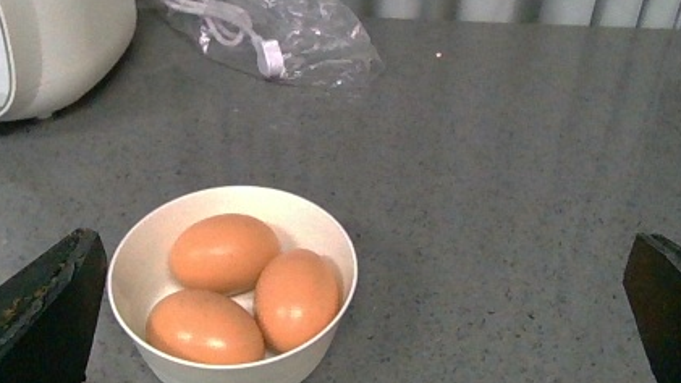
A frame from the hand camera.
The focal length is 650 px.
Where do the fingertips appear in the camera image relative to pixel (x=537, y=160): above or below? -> below
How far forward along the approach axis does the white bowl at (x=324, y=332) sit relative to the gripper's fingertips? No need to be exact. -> 0.12 metres
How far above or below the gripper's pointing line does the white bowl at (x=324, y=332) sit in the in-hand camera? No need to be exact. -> down: 0.16 metres
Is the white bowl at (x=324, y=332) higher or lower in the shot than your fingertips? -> lower
